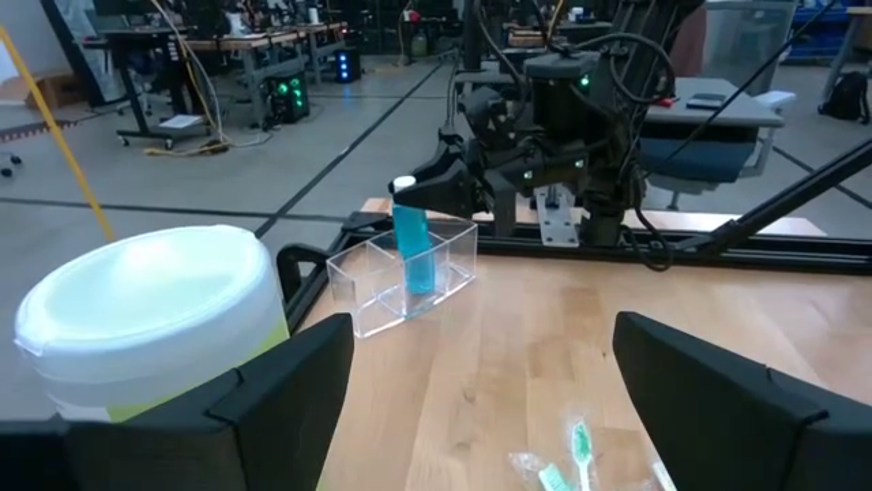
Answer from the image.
> From the wrist camera's point of view, how high or low is the lime canister @ (154, 334) relative to the gripper's aim?
Roughly 3.4cm down.
> Does the lime canister @ (154, 334) lie left or right of the jaws?
Left, no doubt.
> What's the left-right separation from the fingertips to the teal tube @ (412, 243)?
That's 4.2cm left.
